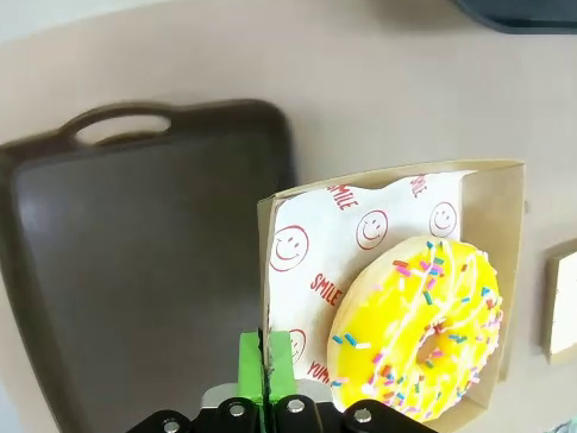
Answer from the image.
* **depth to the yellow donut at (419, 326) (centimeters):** 16
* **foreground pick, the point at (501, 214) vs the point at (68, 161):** point at (501, 214)
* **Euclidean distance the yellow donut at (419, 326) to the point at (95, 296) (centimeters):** 32
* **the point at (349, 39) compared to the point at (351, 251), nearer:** point at (351, 251)
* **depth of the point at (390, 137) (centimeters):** 40
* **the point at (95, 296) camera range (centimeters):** 38
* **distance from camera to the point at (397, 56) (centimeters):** 38
